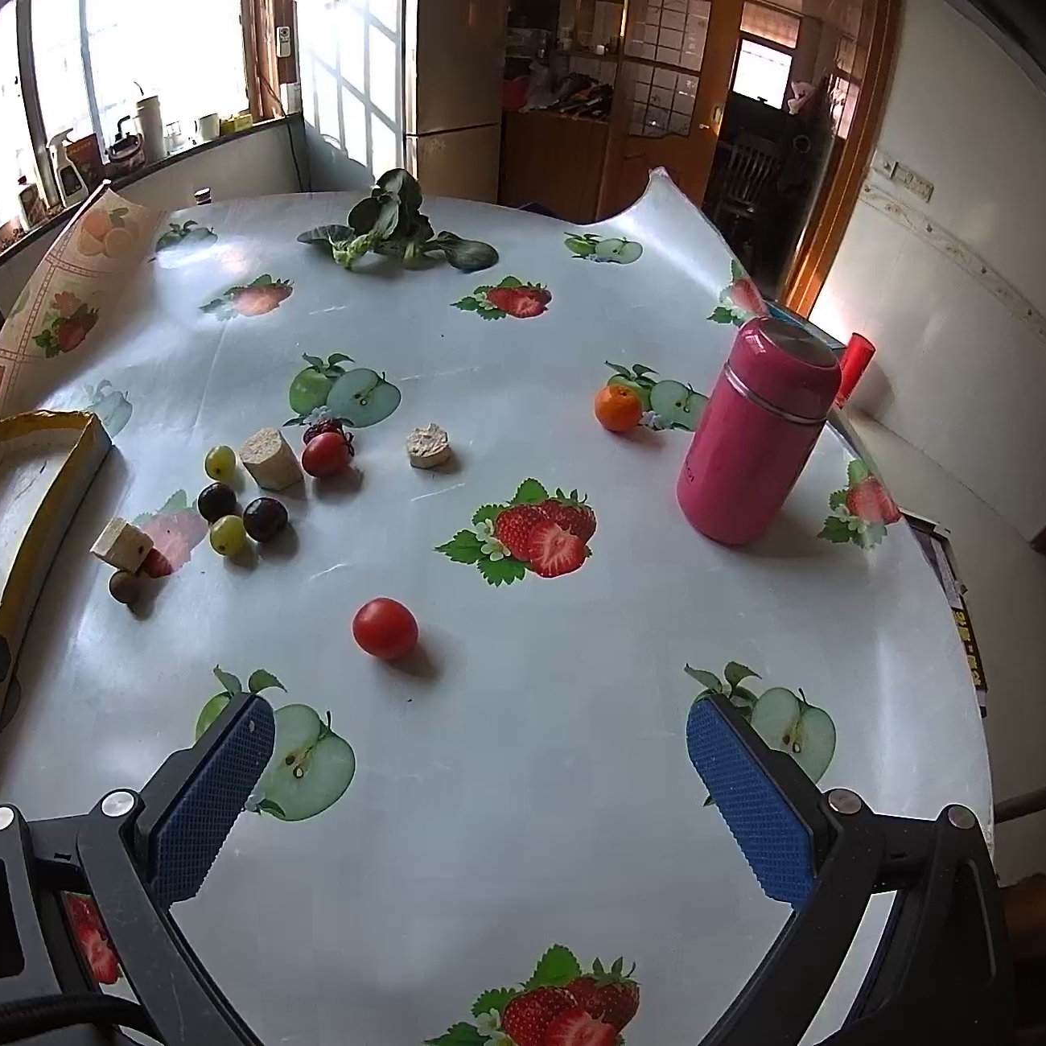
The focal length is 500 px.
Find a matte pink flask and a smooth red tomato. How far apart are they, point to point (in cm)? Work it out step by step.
Matte pink flask: at (755, 431), depth ~ 22.7 cm
Smooth red tomato: at (385, 628), depth ~ 23.7 cm
Gap across the image ~ 21.6 cm
Depth gap = 23.7 - 22.7 = 1.0 cm
Straight-line distance = sqrt(gap across the image**2 + depth gap**2) = sqrt(21.6**2 + 1.0**2) = 21.6 cm
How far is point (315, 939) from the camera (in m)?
0.166
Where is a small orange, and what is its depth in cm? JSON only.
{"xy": [618, 407], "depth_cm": 33.3}
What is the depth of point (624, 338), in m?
0.409
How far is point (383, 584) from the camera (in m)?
0.279
